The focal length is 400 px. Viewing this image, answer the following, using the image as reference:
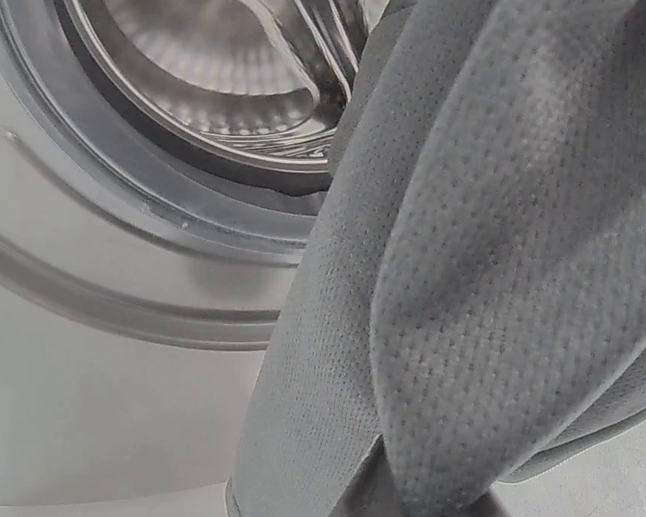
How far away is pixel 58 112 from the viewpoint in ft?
0.426

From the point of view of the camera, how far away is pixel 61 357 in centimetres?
19.7

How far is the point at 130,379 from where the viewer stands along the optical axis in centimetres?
22.6

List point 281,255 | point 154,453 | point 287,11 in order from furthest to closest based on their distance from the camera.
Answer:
point 287,11, point 154,453, point 281,255

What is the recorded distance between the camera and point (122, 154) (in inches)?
5.97

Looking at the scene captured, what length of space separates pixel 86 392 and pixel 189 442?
0.103 metres

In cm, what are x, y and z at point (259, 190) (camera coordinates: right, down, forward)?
(-3.8, -4.0, 23.3)

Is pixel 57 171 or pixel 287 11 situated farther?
pixel 287 11

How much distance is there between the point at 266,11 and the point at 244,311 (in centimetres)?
32.3

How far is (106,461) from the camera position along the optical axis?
0.919 feet

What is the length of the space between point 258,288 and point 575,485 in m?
0.524

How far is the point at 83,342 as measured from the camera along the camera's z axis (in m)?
0.195

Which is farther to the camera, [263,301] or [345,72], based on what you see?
[345,72]

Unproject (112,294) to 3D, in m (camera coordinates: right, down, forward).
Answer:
(-0.105, 0.019, 0.191)

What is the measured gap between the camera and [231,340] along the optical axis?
233mm

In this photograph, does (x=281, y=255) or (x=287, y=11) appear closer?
(x=281, y=255)

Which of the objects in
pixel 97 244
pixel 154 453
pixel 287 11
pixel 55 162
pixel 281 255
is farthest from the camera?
pixel 287 11

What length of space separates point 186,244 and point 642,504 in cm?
67.4

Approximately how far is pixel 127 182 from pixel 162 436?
20.4 cm

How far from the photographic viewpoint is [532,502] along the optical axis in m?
0.410

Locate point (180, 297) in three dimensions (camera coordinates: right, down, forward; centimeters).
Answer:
(-7.5, 2.1, 20.7)

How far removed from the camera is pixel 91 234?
0.555 feet

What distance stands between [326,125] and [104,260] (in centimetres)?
36.9
